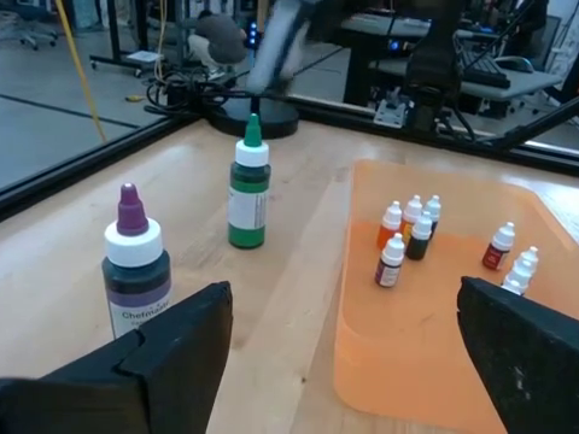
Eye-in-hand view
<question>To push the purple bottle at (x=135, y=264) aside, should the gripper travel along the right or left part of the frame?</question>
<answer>left</answer>
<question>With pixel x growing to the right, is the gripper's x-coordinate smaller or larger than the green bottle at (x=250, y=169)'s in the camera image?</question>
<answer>larger</answer>
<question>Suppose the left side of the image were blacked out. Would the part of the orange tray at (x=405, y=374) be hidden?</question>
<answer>no</answer>
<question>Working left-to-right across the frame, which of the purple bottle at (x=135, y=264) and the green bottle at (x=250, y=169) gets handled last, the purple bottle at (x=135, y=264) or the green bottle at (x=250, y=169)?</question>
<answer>the green bottle</answer>
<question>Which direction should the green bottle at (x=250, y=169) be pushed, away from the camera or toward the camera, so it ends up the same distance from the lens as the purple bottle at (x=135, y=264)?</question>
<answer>toward the camera</answer>
